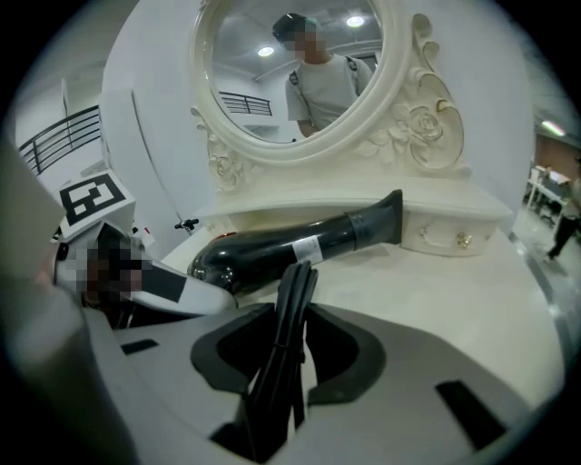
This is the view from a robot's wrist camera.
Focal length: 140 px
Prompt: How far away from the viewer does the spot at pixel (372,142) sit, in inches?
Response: 8.0 in.

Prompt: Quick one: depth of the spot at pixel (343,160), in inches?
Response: 9.7 in.

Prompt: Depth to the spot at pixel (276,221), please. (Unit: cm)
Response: 38.3 cm.

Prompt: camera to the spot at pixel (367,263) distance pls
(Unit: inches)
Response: 7.7 in.

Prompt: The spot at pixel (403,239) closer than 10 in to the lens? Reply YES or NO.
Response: YES.

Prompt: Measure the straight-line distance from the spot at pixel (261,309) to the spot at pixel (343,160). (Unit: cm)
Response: 28.3 cm.

